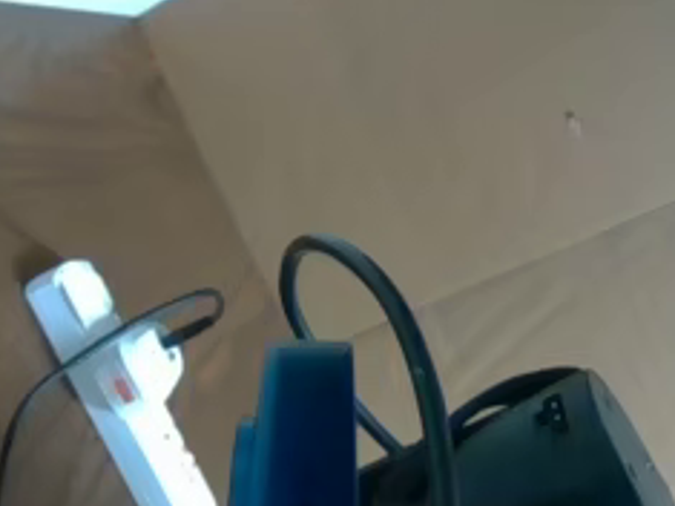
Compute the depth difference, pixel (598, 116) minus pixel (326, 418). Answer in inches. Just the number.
32.5

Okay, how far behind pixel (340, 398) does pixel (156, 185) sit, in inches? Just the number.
30.8

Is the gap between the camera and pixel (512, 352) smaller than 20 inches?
no

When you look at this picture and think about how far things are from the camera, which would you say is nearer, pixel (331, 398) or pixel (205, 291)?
pixel (331, 398)

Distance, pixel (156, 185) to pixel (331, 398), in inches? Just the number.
31.6

